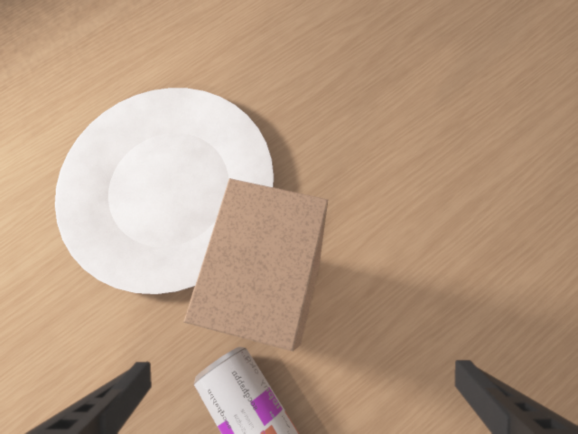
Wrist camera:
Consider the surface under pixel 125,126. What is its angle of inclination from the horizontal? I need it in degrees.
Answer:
17
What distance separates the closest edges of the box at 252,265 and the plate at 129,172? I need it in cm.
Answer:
1.1
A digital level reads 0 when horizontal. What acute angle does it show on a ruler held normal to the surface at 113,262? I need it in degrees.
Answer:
73
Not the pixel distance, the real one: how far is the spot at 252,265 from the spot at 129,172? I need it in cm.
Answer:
28.2
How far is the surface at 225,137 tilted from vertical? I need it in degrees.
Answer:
72
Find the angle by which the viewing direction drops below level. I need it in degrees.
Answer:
72
